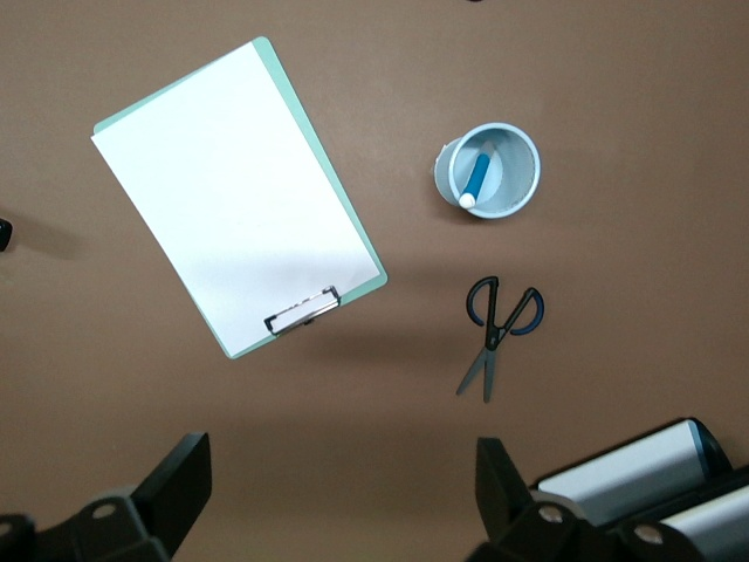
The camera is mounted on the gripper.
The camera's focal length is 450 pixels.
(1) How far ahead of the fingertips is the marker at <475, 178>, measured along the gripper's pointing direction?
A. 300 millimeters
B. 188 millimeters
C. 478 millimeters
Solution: A.
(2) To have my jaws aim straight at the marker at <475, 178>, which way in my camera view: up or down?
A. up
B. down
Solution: A.
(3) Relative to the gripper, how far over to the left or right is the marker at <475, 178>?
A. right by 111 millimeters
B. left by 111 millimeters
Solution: A.
